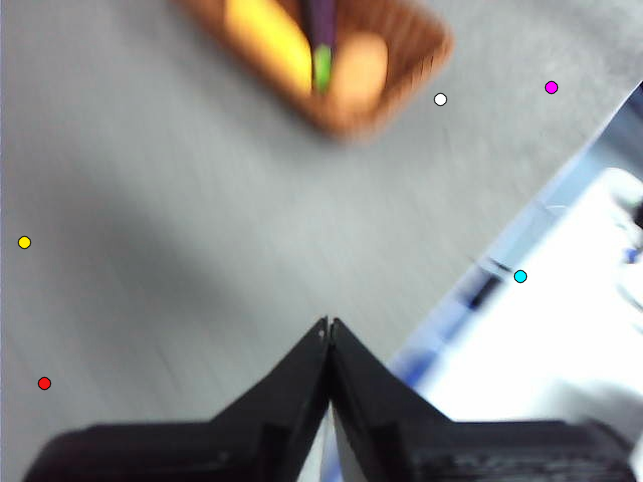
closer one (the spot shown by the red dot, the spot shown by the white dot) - The spot shown by the red dot.
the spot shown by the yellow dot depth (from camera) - 44 cm.
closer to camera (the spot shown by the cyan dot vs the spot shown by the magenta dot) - The spot shown by the cyan dot.
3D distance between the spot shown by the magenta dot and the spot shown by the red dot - 67 cm.
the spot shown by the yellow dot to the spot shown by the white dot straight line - 49 cm.
